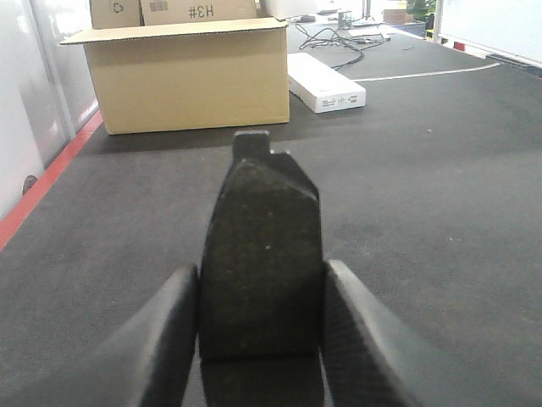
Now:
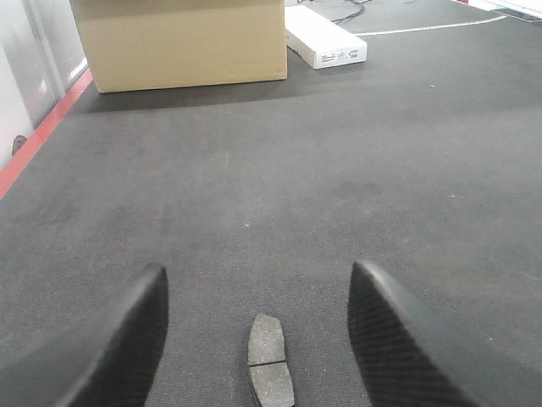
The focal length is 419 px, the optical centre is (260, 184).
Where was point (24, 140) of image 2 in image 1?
[35, 180]
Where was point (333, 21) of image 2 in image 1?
[333, 67]
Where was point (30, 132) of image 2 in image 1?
[40, 172]
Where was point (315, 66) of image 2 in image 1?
[316, 110]
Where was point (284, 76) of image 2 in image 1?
[287, 120]
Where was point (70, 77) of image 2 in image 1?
[81, 119]
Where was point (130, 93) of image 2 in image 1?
[138, 135]
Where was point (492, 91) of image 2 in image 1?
[487, 136]
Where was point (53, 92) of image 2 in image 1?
[64, 134]
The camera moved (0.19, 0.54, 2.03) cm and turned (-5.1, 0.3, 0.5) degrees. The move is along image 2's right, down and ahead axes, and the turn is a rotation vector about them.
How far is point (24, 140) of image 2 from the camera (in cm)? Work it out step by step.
Same point in image 1: (35, 180)
Lens distortion: small
With the camera's turn undone = (35, 180) rotated by (5.1, -0.3, -0.5) degrees = (31, 144)
Parallax in x = 31 - 24 = 7 px, too small to triangulate
Estimated depth ~ 84.9 cm
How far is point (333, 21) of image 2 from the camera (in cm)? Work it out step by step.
Same point in image 1: (333, 67)
Lens distortion: small
With the camera's turn undone = (333, 67) rotated by (5.1, -0.3, -0.5) degrees = (332, 25)
Parallax in y = 25 - 21 = 4 px, too small to triangulate
Estimated depth ~ 144.6 cm
